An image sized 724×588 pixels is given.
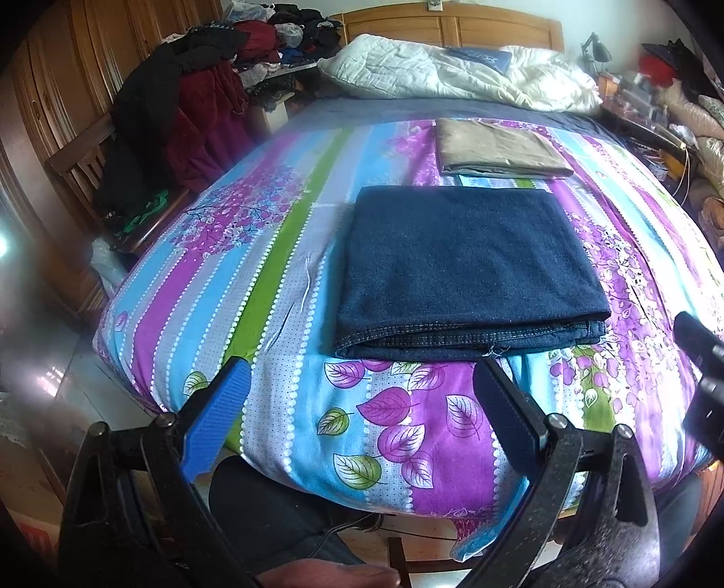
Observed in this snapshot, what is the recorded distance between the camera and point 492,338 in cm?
22.9

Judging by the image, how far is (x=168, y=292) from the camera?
1.208ft

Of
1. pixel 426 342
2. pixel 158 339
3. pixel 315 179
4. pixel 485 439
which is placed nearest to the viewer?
pixel 485 439

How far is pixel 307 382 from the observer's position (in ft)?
0.829

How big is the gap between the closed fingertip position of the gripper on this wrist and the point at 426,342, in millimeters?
134

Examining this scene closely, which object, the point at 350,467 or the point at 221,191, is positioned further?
the point at 221,191

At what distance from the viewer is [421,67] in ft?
3.067

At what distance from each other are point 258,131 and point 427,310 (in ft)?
3.977

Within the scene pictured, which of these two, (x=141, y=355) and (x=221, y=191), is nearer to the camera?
(x=141, y=355)

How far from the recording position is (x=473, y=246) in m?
0.295

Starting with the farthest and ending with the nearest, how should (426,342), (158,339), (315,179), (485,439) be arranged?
(315,179) → (158,339) → (426,342) → (485,439)

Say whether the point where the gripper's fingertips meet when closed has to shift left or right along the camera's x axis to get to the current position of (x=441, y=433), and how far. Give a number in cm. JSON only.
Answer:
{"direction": "right", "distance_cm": 6.9}

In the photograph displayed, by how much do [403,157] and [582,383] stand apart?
522mm

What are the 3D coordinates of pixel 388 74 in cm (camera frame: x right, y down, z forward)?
(13.9, -98.0, 97.2)

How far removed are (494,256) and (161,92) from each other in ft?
3.737

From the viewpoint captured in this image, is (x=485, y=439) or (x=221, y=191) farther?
(x=221, y=191)

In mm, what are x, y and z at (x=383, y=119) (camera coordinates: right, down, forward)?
(84, -550, 767)

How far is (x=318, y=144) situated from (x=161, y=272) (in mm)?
505

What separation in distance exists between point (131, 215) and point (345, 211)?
0.963 metres

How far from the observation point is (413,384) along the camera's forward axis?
0.771 ft

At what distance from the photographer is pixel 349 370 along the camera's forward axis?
0.255 meters

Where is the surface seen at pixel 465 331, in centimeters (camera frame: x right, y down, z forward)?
(9.8, 3.7, 23.8)

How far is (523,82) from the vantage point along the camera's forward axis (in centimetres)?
83.3

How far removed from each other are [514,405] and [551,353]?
0.665ft

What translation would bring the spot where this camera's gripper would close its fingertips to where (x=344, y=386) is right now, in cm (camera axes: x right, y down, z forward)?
(-1.2, 5.3, 11.4)

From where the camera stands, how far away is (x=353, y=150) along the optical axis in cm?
60.1

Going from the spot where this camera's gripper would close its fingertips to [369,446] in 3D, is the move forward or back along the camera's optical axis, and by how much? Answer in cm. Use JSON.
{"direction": "forward", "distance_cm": 7.4}
